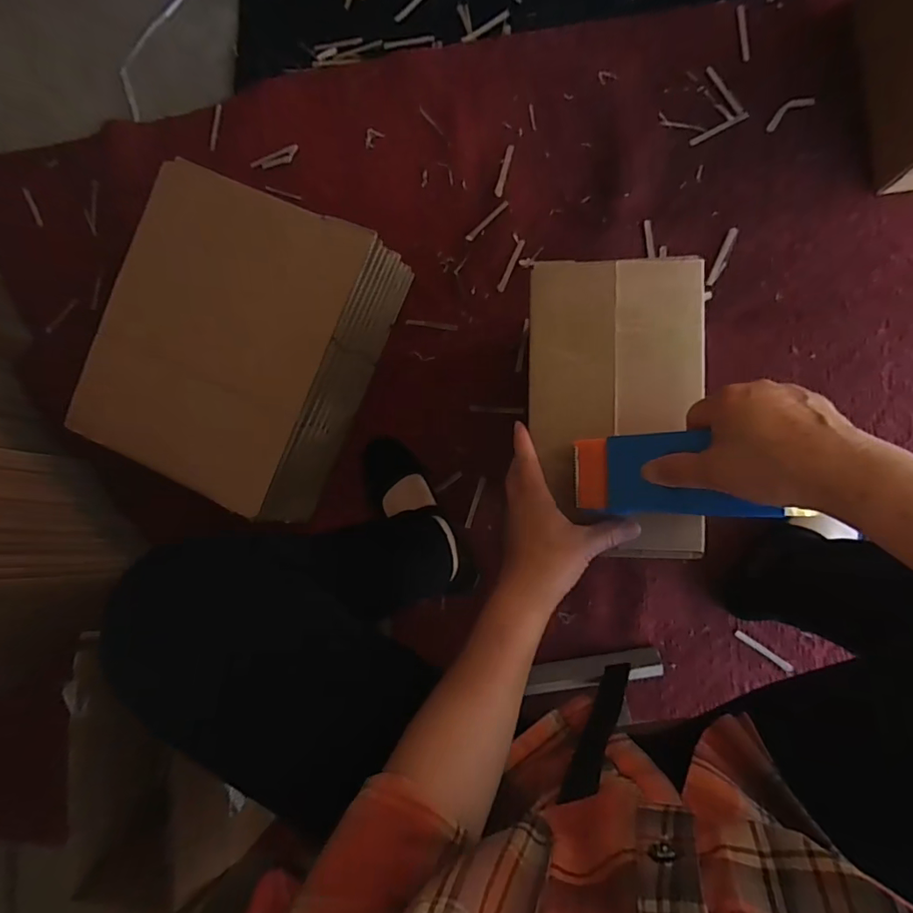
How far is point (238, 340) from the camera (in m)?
0.624
